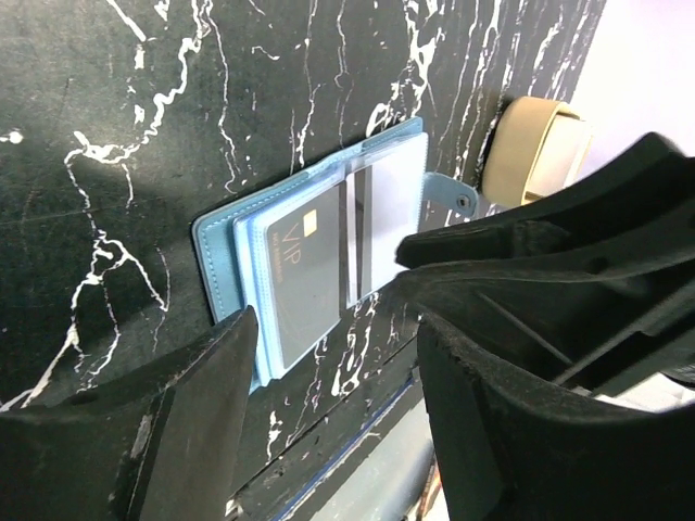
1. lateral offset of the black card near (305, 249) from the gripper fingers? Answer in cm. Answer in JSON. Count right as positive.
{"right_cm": -1.4}
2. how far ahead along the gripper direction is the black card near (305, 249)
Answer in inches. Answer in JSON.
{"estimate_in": 1.8}
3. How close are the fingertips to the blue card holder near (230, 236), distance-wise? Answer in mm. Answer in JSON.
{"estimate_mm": 49}
